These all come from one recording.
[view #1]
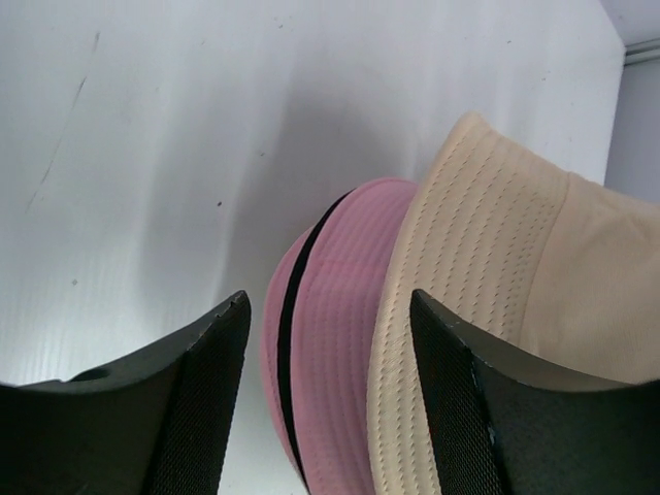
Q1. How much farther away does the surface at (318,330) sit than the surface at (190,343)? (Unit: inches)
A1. 4.3

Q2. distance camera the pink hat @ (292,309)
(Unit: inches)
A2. 8.2

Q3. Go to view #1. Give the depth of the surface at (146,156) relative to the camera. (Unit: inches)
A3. 8.4

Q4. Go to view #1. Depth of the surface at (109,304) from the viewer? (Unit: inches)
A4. 8.3

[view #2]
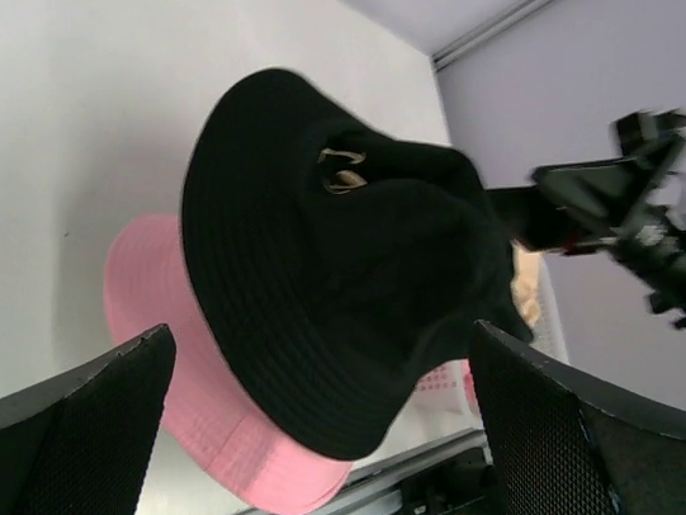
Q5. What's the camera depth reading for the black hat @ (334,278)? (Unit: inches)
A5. 10.9

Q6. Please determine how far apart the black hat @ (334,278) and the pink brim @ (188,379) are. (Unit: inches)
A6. 4.6

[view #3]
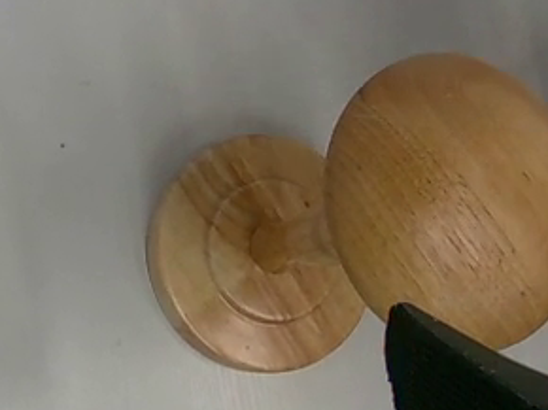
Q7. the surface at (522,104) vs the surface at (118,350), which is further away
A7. surface at (118,350)

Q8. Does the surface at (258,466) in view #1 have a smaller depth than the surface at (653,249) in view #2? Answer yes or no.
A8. yes

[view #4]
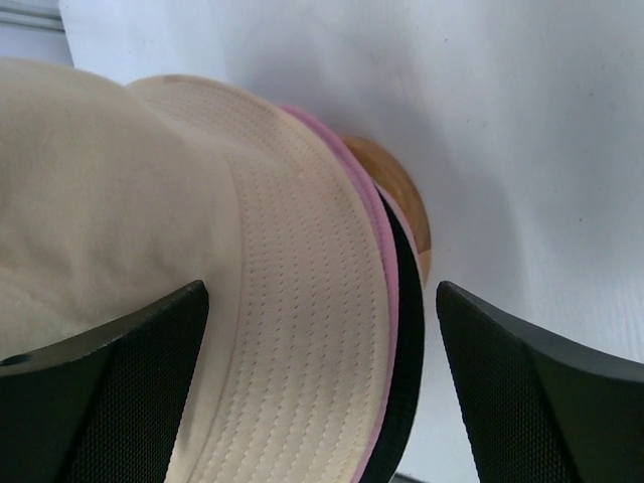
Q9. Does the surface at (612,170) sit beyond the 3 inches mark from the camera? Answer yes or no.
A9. yes

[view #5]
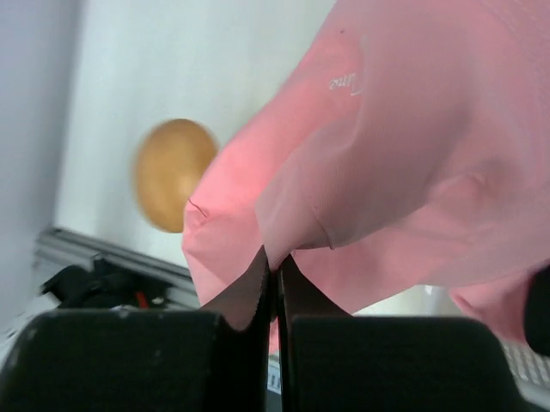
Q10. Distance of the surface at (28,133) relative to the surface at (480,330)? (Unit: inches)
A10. 36.4

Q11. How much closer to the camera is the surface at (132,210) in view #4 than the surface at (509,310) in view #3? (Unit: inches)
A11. 6.1

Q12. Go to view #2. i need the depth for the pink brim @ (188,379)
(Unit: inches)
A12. 12.0

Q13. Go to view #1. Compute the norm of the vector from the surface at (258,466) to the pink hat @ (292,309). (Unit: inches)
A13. 5.8

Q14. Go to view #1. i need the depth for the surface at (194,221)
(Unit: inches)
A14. 9.2

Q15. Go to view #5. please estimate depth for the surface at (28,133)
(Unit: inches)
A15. 29.4

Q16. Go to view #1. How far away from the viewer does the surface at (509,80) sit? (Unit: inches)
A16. 17.8

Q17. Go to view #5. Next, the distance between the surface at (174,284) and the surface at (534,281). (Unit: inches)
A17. 21.1

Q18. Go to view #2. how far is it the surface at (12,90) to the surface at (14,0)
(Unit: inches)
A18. 3.5

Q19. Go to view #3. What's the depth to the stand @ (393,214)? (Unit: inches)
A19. 10.9

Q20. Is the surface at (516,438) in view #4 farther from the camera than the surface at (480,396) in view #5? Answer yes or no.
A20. yes

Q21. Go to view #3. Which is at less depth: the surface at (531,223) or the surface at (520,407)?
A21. surface at (520,407)

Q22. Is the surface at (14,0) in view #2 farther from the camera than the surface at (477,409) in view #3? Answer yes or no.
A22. yes

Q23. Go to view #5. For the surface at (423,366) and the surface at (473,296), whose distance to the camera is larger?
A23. surface at (473,296)

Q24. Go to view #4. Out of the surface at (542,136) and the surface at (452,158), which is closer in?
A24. surface at (542,136)

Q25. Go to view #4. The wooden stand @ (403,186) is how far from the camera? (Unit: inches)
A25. 9.8

